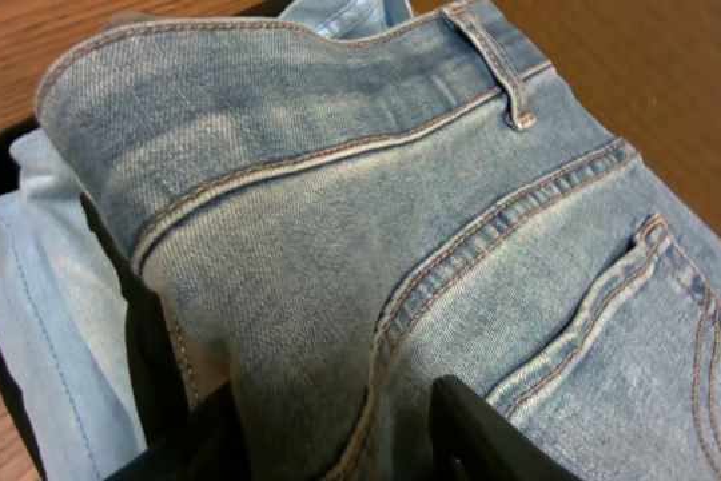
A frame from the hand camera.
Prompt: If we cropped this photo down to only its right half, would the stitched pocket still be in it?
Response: Yes

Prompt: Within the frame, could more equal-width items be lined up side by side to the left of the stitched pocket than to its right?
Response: Yes

